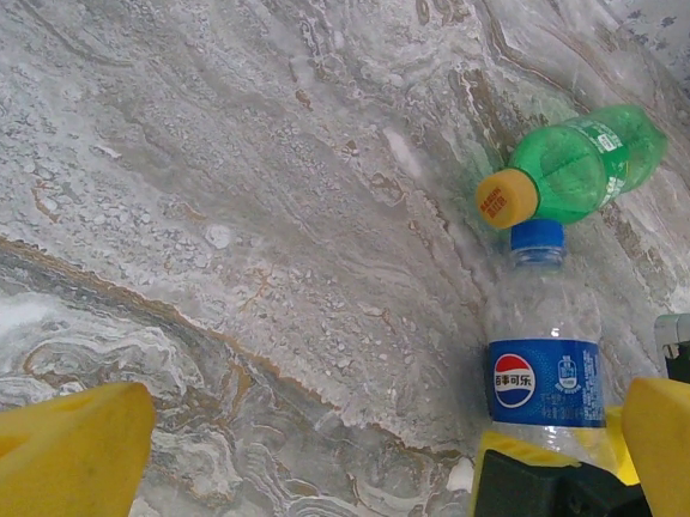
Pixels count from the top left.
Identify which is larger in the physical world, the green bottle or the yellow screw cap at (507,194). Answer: green bottle
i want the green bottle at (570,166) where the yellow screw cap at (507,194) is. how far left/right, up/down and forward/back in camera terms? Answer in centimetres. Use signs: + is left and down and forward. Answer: [+4.0, +1.7, -1.6]
